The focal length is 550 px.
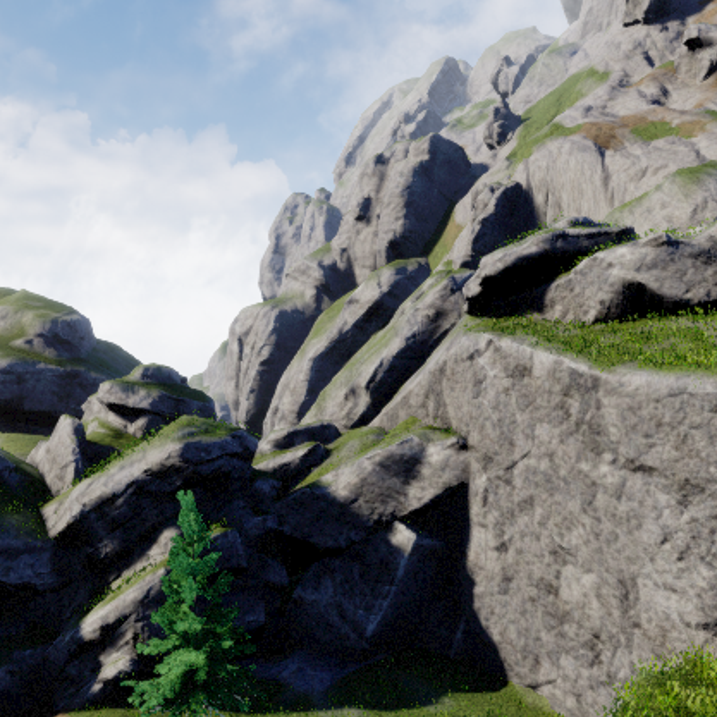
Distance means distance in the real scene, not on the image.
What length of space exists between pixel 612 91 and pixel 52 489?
2820 inches

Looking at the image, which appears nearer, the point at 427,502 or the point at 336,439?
the point at 427,502

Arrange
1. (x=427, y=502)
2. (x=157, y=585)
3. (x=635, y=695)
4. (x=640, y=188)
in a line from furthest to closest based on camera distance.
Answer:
(x=640, y=188)
(x=427, y=502)
(x=157, y=585)
(x=635, y=695)

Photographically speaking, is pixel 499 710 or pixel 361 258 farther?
pixel 361 258

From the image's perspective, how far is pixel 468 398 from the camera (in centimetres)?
3236

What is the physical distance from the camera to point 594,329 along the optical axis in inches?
1204

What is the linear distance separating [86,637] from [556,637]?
22648 millimetres

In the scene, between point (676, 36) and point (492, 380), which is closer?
point (492, 380)

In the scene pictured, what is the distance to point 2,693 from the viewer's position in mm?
27347

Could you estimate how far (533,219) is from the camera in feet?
186

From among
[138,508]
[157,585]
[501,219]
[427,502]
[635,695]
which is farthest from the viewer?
[501,219]

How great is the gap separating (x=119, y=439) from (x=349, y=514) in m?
16.6

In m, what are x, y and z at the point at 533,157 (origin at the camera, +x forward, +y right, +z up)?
(58.84, 18.19, 21.47)

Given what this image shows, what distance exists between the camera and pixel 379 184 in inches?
3091

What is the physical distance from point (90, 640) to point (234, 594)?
7393 millimetres

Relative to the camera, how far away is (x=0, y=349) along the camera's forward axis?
50.9m

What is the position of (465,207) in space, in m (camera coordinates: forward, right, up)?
(72.54, 13.60, 20.09)

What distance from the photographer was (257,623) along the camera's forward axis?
3093 cm

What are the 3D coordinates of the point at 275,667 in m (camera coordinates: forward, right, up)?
(33.26, -4.97, -17.49)

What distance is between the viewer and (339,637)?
33258 mm

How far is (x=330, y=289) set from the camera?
250 feet

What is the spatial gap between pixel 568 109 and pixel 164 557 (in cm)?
7101

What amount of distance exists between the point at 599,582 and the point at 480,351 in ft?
38.6
